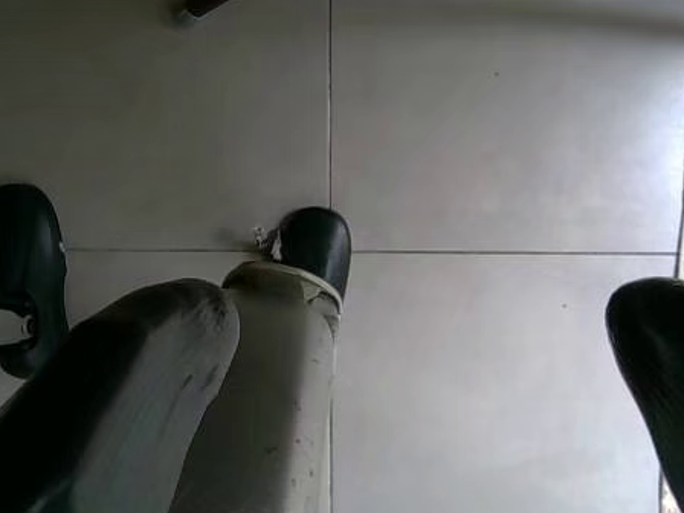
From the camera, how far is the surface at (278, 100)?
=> About 23.8 inches.
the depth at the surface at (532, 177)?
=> 23.7 inches or so.
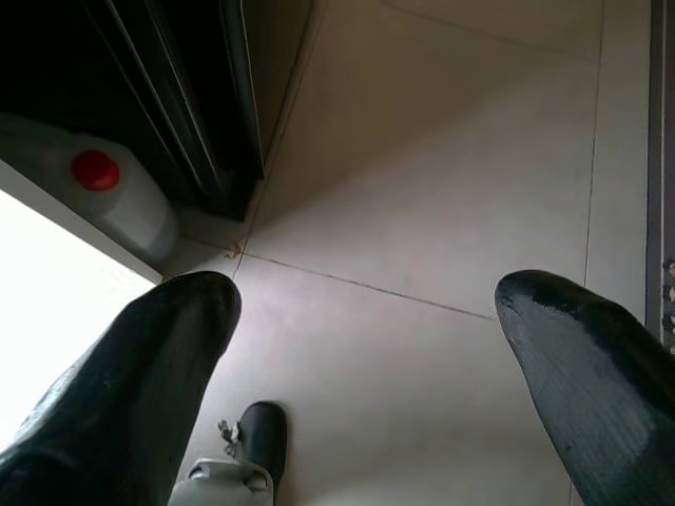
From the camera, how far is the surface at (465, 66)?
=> About 33.1 inches.
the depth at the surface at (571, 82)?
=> 33.6 inches or so.
